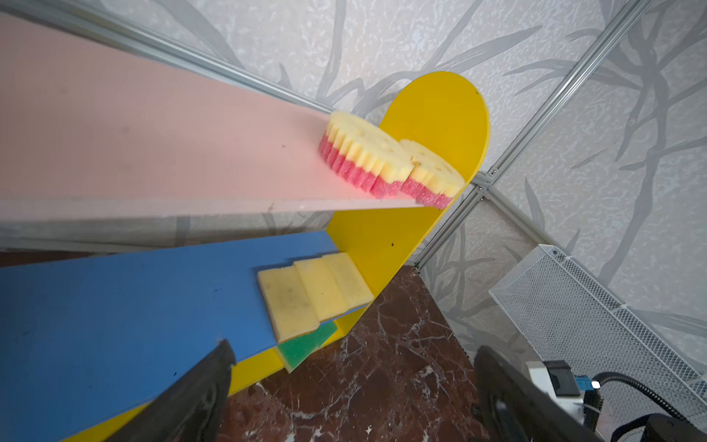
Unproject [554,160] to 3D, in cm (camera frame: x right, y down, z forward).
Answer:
(55.9, -15.3, 68.2)

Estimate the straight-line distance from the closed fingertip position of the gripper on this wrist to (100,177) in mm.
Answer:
150

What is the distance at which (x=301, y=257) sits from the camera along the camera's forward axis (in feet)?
1.695

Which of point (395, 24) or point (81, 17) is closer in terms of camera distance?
point (81, 17)

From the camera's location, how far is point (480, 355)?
0.090 metres

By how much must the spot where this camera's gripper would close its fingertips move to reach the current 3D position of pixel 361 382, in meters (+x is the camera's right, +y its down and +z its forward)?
(0.021, 0.281, 0.447)

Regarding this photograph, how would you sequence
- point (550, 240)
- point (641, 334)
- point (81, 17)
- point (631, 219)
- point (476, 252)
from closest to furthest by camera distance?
point (81, 17) → point (641, 334) → point (631, 219) → point (550, 240) → point (476, 252)

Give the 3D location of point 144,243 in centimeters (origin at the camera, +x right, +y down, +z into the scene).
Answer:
(-46.1, 4.8, 55.0)

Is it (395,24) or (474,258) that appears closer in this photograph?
(395,24)

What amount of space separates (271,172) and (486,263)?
2.635 feet

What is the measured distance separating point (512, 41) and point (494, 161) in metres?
0.322

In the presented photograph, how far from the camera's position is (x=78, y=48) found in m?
0.198

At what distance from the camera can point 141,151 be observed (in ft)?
0.501

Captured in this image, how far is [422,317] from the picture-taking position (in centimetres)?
77.5

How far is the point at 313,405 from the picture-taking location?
46.9 centimetres

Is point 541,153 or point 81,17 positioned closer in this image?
point 81,17

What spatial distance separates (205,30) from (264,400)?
22.47 inches

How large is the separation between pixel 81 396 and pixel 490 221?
93.2cm

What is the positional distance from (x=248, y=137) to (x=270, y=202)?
0.082 meters

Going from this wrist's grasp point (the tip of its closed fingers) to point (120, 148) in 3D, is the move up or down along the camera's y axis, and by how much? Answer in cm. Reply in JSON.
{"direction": "up", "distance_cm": 9.1}

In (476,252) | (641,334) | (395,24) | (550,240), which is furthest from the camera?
(476,252)

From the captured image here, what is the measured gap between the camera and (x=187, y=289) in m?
0.370

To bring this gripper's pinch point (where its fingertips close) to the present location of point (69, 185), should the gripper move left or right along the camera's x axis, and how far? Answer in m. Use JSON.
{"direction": "left", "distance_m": 0.132}

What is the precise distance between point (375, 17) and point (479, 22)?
0.227 meters

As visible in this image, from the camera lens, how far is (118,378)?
27.1cm

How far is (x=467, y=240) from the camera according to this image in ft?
2.851

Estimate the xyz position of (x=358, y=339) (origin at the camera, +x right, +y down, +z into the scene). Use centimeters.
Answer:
(1.7, 27.7, 61.7)
